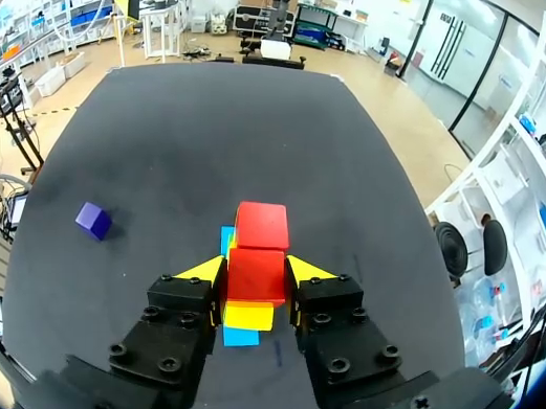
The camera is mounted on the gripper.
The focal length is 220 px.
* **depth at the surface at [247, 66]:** 49.4 cm
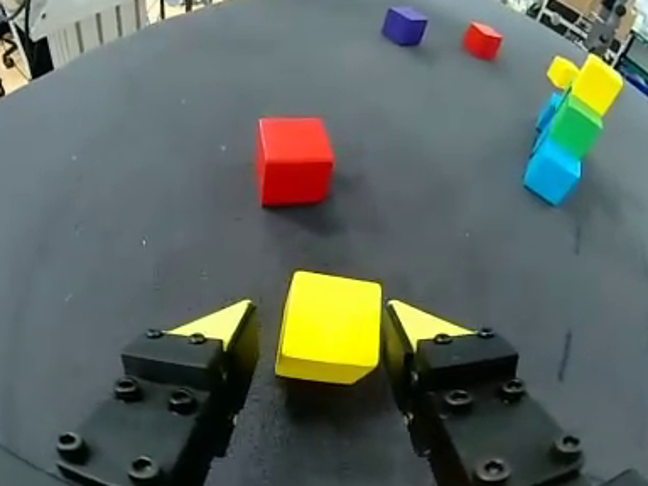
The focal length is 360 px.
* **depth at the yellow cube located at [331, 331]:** 10.2 cm
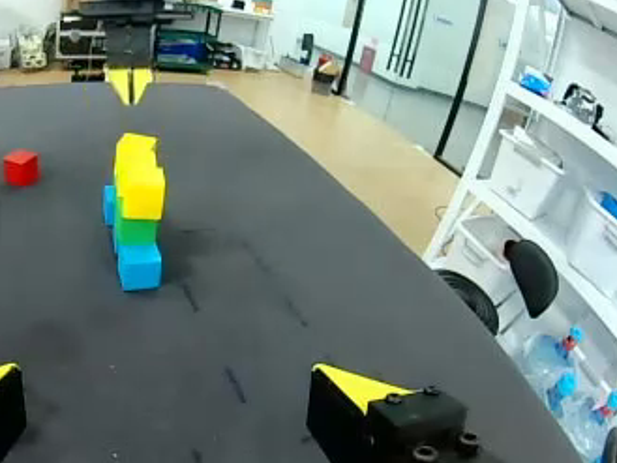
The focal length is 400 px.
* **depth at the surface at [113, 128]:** 52.5 cm
